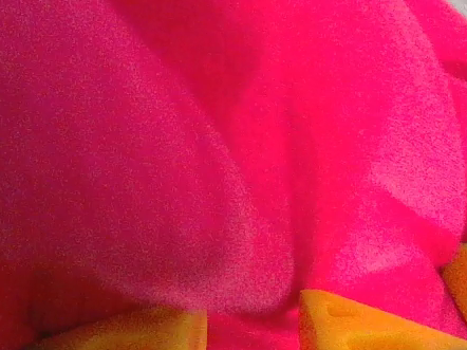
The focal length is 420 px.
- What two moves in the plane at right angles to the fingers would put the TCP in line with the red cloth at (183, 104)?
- 16 mm left, 42 mm up
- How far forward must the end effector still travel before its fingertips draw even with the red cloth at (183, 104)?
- 22 mm
